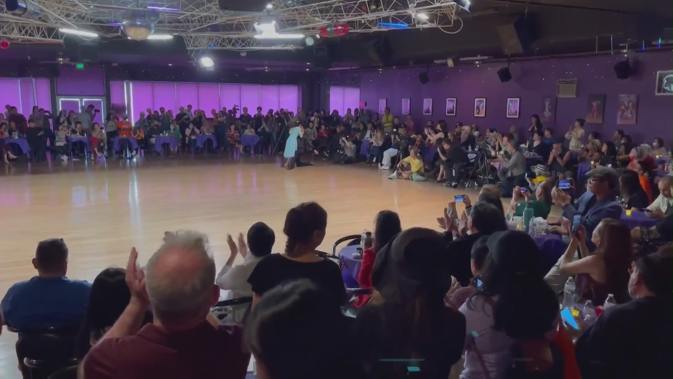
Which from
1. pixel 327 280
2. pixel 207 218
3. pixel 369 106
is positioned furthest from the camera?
pixel 369 106

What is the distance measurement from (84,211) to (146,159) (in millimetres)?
6393

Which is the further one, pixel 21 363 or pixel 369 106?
pixel 369 106

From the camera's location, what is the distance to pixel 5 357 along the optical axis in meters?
3.24

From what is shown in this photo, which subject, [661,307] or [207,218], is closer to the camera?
[661,307]

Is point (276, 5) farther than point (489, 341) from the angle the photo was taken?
Yes

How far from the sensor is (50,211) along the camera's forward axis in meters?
7.17

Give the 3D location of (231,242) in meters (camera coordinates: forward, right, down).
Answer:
(3.11, -0.59, 0.30)

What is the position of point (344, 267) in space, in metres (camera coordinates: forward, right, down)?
(3.64, 0.05, 0.51)

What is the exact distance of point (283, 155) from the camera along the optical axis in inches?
562

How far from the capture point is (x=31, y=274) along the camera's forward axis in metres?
4.75

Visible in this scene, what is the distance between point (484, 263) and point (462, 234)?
146 cm

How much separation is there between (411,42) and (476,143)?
2.84 m

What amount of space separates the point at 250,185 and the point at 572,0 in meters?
5.68

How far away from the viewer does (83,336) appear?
1933 millimetres

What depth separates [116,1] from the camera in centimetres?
1026

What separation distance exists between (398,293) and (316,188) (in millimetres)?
7799

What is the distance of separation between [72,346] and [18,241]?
13.6ft

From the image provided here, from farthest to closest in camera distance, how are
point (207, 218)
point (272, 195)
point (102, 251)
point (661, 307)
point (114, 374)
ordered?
point (272, 195) > point (207, 218) > point (102, 251) > point (661, 307) > point (114, 374)

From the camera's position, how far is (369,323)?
168 cm

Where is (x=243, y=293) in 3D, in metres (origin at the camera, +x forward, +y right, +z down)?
(2.96, -0.50, 0.56)

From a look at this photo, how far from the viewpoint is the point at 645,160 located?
6531mm

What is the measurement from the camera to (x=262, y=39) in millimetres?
14336
